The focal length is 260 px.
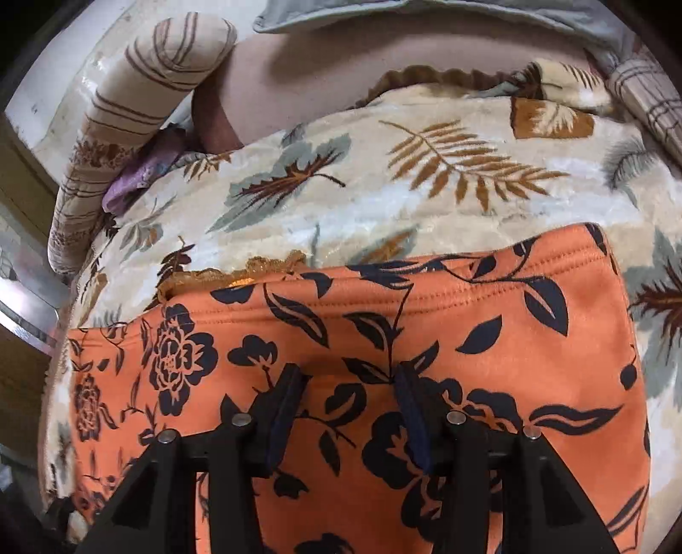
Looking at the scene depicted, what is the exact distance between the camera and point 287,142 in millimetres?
286

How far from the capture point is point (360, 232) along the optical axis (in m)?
0.172

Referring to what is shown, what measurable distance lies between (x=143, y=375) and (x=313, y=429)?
0.509ft

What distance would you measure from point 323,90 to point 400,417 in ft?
1.256

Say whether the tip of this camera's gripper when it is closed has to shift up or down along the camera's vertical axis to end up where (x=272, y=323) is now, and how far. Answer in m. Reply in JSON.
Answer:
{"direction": "up", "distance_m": 0.025}

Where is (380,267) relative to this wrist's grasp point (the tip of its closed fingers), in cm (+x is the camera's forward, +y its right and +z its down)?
(0.0, 1.6, -5.3)

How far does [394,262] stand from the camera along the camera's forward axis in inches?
5.20

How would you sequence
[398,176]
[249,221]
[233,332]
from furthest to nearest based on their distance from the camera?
[249,221] → [398,176] → [233,332]

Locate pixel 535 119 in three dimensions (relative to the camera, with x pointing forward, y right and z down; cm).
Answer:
(18.1, 21.3, -20.3)

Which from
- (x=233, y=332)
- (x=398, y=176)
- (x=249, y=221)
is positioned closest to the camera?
(x=233, y=332)

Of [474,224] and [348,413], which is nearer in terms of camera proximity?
[348,413]

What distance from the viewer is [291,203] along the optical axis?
21.6 cm

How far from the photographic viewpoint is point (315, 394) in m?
0.107

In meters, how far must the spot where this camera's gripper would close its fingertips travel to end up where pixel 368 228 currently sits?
0.096

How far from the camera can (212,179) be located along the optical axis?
31.0cm

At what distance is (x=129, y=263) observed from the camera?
293mm

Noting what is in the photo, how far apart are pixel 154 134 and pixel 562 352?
566mm

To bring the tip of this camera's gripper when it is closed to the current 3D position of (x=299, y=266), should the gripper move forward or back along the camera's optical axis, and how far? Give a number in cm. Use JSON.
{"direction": "forward", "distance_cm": 3.4}

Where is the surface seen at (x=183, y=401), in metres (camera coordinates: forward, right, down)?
(0.123, -0.095, 0.059)

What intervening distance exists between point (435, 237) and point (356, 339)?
0.084m

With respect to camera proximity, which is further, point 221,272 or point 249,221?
point 249,221

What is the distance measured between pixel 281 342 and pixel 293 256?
0.238 ft

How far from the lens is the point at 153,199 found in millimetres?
352

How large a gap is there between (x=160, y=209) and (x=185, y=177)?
68 mm

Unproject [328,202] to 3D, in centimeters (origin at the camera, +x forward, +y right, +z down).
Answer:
(19.9, -1.4, -7.9)

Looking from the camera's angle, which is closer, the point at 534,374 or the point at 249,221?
the point at 534,374

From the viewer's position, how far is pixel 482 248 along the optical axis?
0.139m
